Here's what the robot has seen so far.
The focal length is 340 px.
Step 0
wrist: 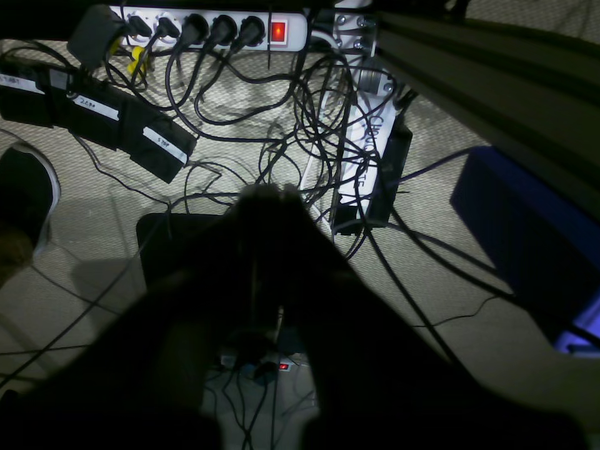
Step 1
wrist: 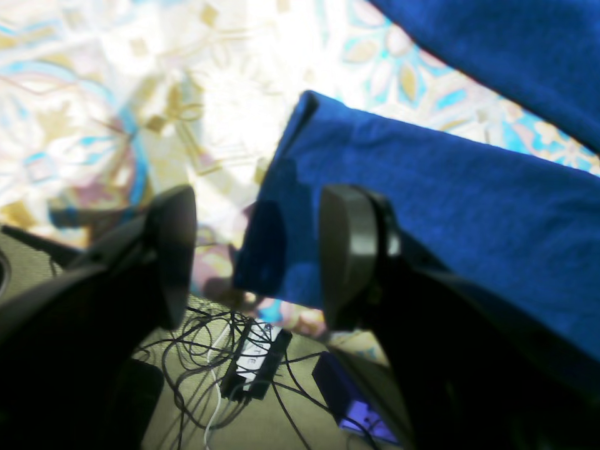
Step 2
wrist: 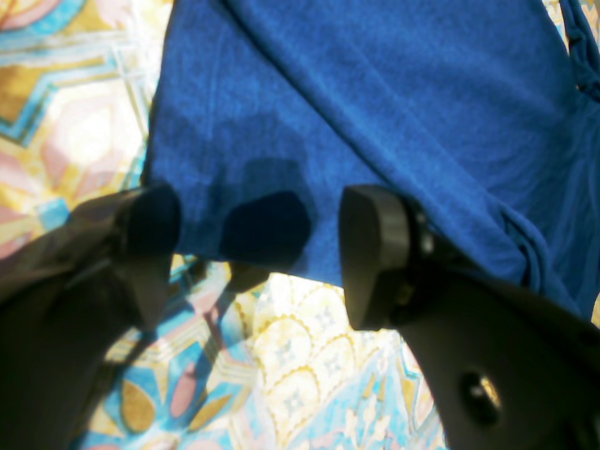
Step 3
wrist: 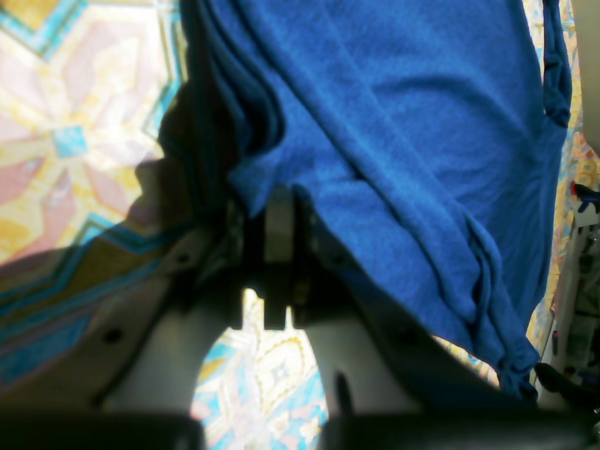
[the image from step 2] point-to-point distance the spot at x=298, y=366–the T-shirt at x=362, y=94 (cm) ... 12.9
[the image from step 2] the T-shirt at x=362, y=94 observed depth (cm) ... 16.0
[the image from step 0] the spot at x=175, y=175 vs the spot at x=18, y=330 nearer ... spot at x=175, y=175
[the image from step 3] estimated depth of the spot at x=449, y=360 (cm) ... 6.2
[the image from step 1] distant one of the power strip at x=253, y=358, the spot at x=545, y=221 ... power strip at x=253, y=358
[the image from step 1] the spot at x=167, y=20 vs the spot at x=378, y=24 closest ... spot at x=167, y=20
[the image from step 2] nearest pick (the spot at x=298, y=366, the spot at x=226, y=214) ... spot at x=226, y=214
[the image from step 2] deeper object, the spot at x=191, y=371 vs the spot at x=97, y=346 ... spot at x=191, y=371
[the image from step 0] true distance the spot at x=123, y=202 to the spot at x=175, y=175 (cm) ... 18.4
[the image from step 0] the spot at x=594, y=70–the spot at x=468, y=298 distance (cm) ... 93.7
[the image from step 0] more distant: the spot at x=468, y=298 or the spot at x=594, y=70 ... spot at x=468, y=298
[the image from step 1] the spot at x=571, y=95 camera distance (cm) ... 20.3
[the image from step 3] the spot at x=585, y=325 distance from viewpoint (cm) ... 113.4
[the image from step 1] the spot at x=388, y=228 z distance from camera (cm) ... 8.6
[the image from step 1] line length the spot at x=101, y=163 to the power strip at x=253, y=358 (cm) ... 90.1
